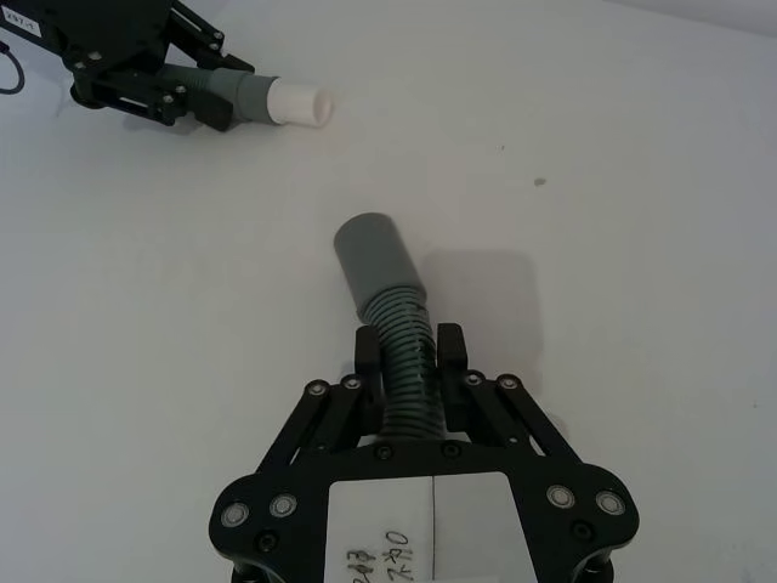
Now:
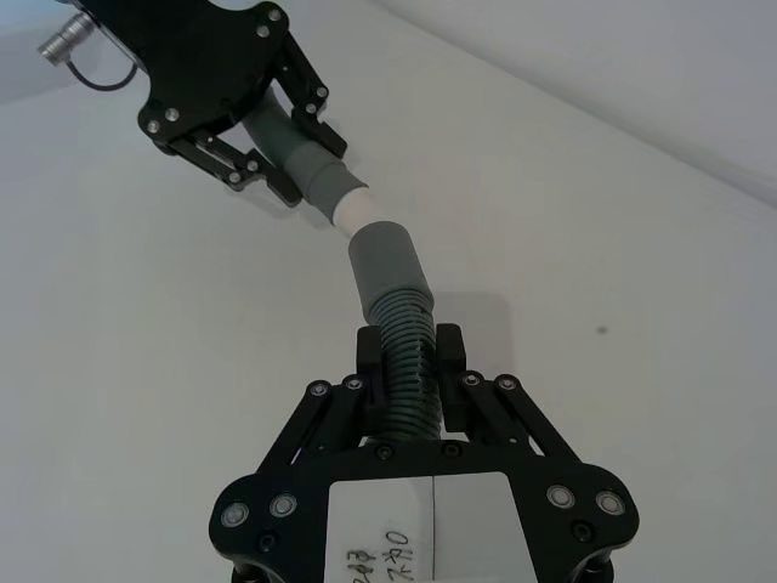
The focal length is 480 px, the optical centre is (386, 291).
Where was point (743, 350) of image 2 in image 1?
[687, 173]
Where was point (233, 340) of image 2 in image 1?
[143, 289]
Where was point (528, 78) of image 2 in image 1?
out of view
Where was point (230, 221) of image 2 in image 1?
[123, 170]
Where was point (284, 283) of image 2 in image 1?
[190, 219]
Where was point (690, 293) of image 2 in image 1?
[623, 130]
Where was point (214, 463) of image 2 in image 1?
[138, 417]
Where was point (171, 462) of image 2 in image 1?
[92, 427]
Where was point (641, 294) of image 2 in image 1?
[572, 143]
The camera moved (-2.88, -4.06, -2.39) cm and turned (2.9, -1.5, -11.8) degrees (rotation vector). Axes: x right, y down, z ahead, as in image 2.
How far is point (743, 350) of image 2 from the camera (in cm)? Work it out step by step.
Match in image 1: (687, 173)
Lens distortion: small
With the camera's turn undone = (687, 173) rotated by (-2.9, 1.5, 11.8) degrees = (718, 262)
Parallax in y = 262 - 350 = -88 px
Pixels from centre = 262 - 291 = -29 px
Depth = (focal length * move down - pixels from centre * move ahead) / parallax = (480 * (-4.06) - (-29) * (-2.39)) / (-88) = (-1948.8 - 69.31) / (-88) = -2018.11 / (-88) = 22.9 cm
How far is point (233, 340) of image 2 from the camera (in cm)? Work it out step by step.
Match in image 1: (143, 289)
Lens distortion: small
With the camera's turn undone = (143, 289) rotated by (-2.9, 1.5, 11.8) degrees = (162, 265)
Parallax in y = 265 - 340 = -75 px
Pixels from centre = 265 - 291 = -26 px
Depth = (focal length * move down - pixels from centre * move ahead) / parallax = (480 * (-4.06) - (-26) * (-2.39)) / (-75) = (-1948.8 - 62.14) / (-75) = -2010.94 / (-75) = 26.8 cm
